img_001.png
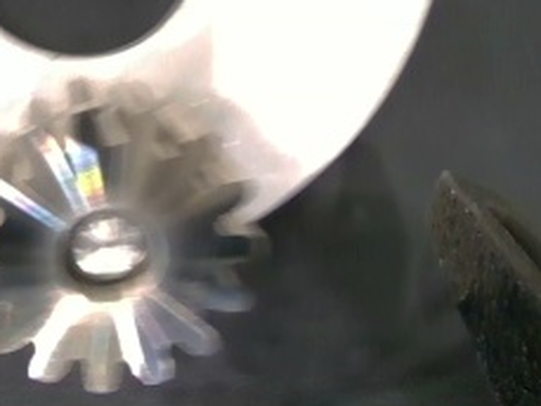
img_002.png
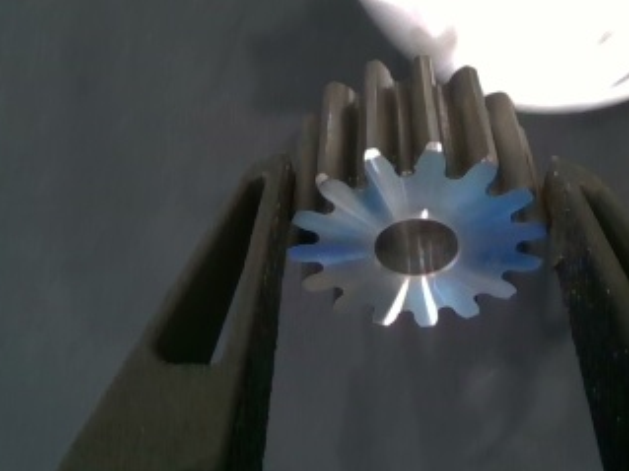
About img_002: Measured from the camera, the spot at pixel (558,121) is 19.6 centimetres away.
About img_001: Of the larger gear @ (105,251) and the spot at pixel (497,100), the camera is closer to the larger gear @ (105,251).
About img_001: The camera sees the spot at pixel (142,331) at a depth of 11.7 centimetres.
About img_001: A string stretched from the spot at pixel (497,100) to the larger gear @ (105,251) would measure 10.5 centimetres.
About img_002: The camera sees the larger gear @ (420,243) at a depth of 11.4 centimetres.
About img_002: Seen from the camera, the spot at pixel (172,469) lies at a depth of 6.9 centimetres.
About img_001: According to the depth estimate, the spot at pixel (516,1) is 17.9 centimetres from the camera.
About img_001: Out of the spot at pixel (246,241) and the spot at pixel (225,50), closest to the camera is the spot at pixel (246,241).
